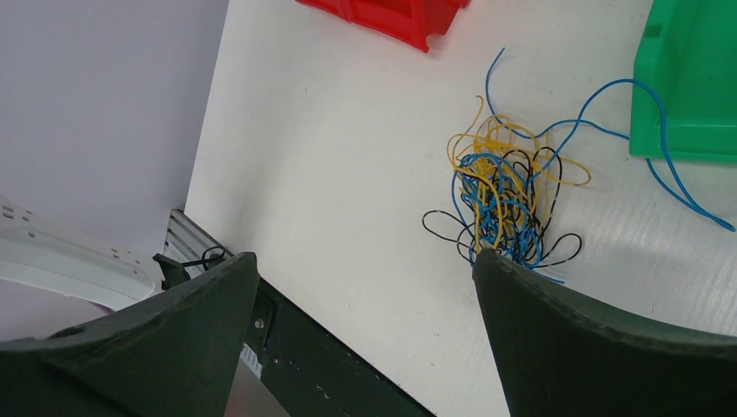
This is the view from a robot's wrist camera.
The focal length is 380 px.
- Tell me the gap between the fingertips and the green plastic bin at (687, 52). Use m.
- Approx. 0.260 metres
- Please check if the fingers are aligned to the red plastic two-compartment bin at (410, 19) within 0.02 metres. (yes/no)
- No
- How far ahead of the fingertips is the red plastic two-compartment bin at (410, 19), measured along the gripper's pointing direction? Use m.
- Approx. 0.270 metres
